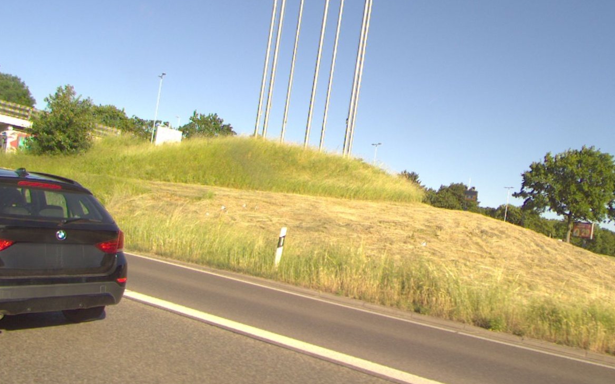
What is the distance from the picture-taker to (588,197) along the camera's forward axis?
7143 cm

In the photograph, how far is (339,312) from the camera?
869 centimetres

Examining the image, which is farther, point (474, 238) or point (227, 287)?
point (474, 238)

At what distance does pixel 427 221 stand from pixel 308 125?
17.1 metres

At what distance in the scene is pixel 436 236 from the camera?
70.7ft

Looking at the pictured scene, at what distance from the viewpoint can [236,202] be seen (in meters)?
23.4

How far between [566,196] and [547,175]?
357 cm

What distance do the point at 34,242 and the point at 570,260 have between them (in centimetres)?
2307

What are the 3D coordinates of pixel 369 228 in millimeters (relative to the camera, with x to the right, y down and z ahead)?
(2562, 1436, 21079)

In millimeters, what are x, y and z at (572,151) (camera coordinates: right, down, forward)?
(35503, -5360, 66534)

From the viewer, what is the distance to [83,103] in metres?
43.1

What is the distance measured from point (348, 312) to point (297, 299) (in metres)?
1.20

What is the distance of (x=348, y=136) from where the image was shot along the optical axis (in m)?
41.1

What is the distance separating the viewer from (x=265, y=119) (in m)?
40.4

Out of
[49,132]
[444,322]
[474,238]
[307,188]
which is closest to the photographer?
[444,322]

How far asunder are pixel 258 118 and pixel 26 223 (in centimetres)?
4023

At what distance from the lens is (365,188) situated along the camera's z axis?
108 feet

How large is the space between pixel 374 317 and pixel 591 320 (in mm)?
3687

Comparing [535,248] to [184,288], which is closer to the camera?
[184,288]

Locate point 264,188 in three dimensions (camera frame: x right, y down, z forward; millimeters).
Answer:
(-2376, -166, 30161)

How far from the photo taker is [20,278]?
406cm

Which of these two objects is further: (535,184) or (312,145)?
(535,184)

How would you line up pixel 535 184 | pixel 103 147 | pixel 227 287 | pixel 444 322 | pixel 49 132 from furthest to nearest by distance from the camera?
1. pixel 535 184
2. pixel 103 147
3. pixel 49 132
4. pixel 227 287
5. pixel 444 322
